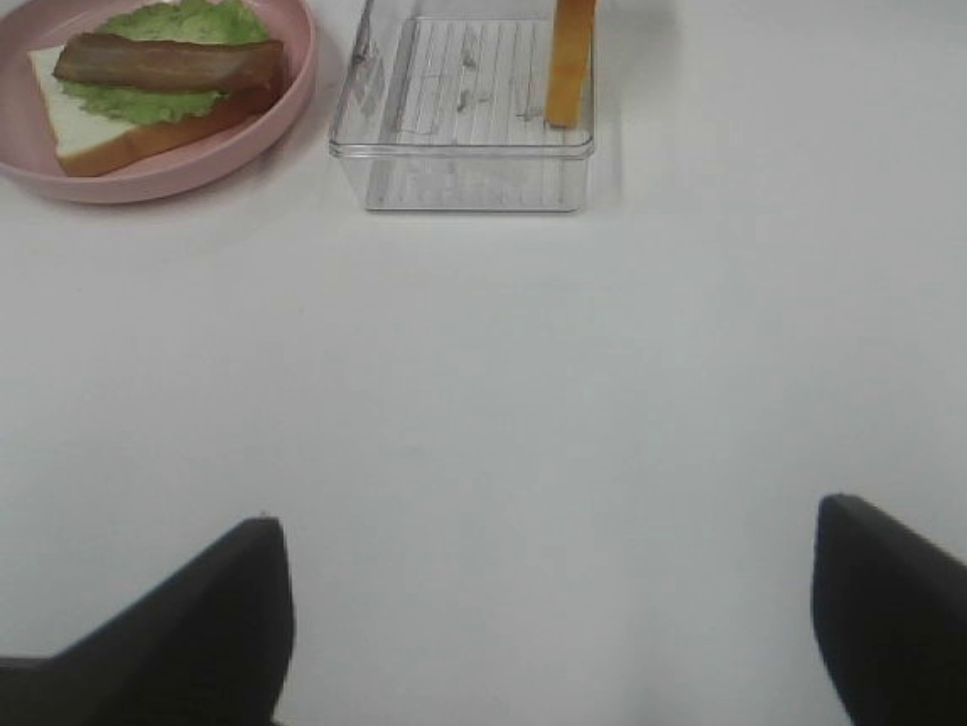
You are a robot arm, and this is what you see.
### Is the sandwich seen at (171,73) to the right of the cheese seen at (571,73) or to the left of it, in the image?
a) left
b) right
a

### Hey, if I want the gripper to keep clear of the sandwich, should it head down or up in the picture?
a) down
b) up
a

